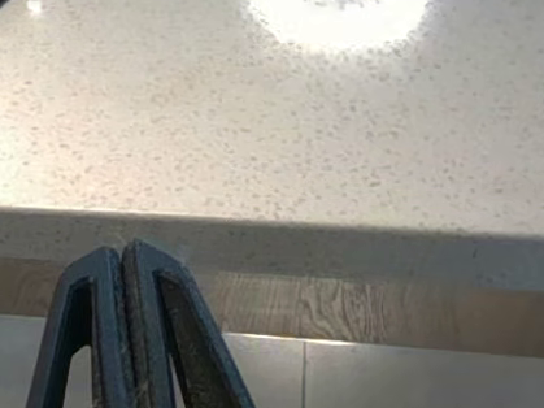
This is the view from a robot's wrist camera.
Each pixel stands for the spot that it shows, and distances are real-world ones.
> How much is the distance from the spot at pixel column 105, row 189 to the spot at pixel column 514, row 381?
41.2 in.
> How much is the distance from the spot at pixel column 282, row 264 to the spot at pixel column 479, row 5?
8.7 in.
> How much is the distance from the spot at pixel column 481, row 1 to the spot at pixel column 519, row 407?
34.6 in.
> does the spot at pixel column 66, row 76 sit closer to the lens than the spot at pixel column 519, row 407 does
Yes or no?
Yes.
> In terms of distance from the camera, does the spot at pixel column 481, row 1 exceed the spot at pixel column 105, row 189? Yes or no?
Yes.
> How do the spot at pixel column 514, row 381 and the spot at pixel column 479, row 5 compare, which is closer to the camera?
The spot at pixel column 479, row 5.
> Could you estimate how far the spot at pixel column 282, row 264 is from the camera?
16.3 in.
